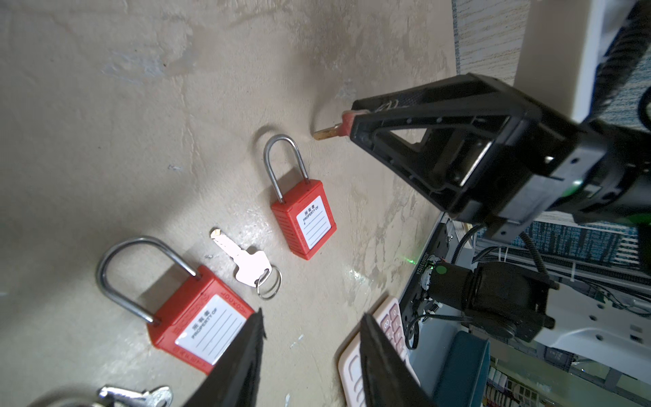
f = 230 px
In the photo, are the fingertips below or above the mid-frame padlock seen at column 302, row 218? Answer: Below
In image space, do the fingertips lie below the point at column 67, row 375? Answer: No
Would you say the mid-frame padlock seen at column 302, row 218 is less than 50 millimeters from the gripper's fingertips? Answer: No
